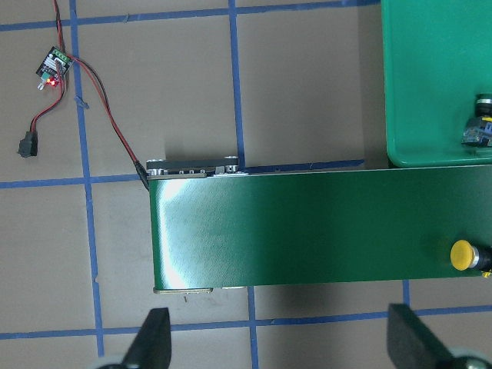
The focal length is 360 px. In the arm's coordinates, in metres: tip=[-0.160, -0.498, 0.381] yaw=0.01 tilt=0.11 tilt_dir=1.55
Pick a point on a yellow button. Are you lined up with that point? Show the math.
Yellow button: at (462, 251)
Going straight down, the gripper lands at: (259, 228)
Error right in the image ≈ 0.261 m
Error up in the image ≈ -0.035 m
Image right, in the arm's axes = (cos(yaw), sin(yaw)) = (cos(0.01), sin(0.01)) = (1.000, 0.010)
Image up, in the arm's axes = (-sin(yaw), cos(yaw)) = (-0.010, 1.000)
Move = error right × image right + error up × image up = 0.261 × (1.000, 0.010) + (-0.035) × (-0.010, 1.000) = (0.261, -0.032) m
Target = tip + move = (-0.160, -0.498) + (0.261, -0.032) = (0.101, -0.530) m
Distance to move = √(0.261² + (-0.032)²) = 0.263 m
Lined up (within 0.02 m)? 0.263 ≥ 0.02, so no
